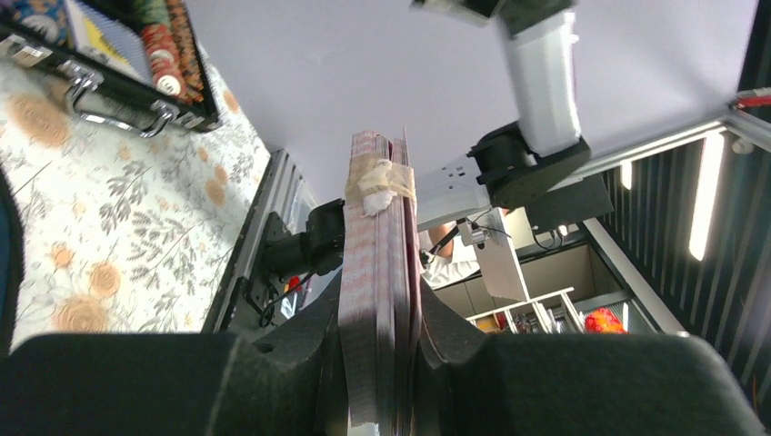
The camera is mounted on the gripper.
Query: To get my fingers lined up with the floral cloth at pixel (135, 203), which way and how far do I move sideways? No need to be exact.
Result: It comes to 0.25 m left.
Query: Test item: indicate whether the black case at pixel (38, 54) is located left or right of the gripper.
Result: Left!
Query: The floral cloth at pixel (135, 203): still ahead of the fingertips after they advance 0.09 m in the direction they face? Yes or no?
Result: Yes
